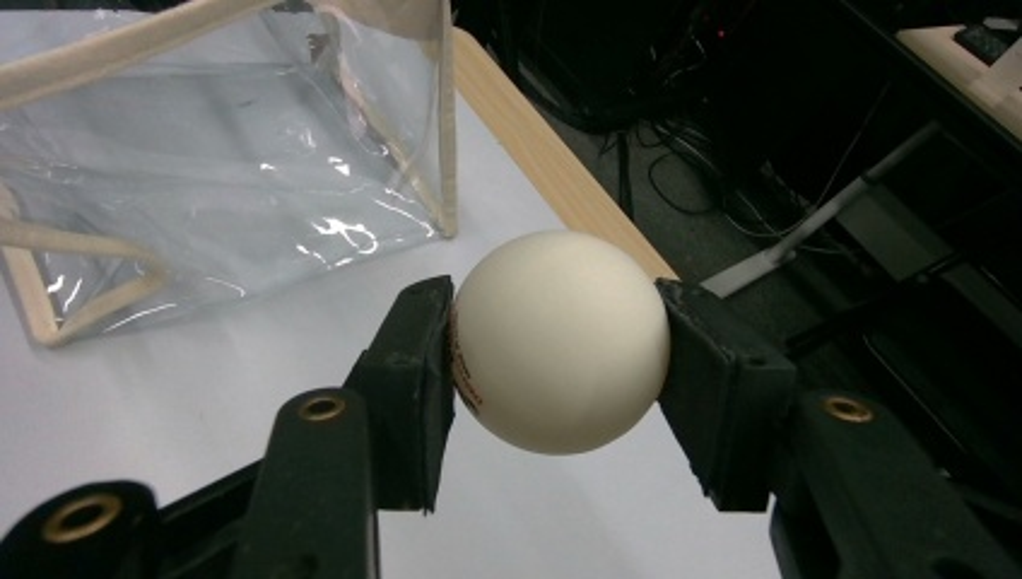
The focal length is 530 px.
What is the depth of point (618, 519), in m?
0.315
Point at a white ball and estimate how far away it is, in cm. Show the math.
Location: (558, 324)
Opposite edges: (560, 232), (560, 452)
Size in the image = 452 - 232 = 220 px
True size ~ 3.8 cm
Depth = focal length * true size / size in the image = 530 * 3.8 / 220 = 9.2 cm
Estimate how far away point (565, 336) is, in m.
0.083
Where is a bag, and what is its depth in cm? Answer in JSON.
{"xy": [227, 126], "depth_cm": 37.9}
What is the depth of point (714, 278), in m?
1.477
